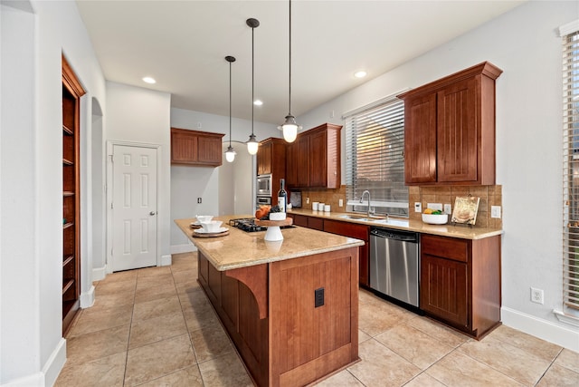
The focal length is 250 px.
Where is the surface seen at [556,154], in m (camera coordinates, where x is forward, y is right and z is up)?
(2.12, 2.23, 0.32)

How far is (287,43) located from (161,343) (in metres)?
3.31

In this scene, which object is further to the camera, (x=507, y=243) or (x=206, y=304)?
(x=206, y=304)

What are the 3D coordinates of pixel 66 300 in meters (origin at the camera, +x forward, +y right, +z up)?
(2.62, -2.30, -1.10)

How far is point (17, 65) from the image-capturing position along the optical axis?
147 cm

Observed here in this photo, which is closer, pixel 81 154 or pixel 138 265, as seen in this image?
pixel 81 154

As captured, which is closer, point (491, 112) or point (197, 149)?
point (491, 112)

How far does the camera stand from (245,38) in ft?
9.55

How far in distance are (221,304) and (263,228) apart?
2.84 feet

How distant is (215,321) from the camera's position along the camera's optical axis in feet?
8.17

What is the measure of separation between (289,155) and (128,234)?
10.7ft

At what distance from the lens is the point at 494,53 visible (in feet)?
8.30

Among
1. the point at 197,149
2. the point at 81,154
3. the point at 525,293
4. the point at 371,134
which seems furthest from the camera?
the point at 197,149

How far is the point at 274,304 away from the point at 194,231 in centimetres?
105

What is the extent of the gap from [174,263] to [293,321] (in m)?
3.62

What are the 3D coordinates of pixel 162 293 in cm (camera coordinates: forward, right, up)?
(320, -160, -125)

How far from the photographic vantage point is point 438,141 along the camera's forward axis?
8.83ft

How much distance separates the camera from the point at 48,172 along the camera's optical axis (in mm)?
1734

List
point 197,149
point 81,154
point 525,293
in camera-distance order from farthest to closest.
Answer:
point 197,149 > point 81,154 > point 525,293

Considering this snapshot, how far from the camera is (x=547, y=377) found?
5.65 feet

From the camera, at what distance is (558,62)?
83.5 inches

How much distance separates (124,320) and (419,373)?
2648 millimetres

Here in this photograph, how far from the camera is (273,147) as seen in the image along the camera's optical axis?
5453 millimetres
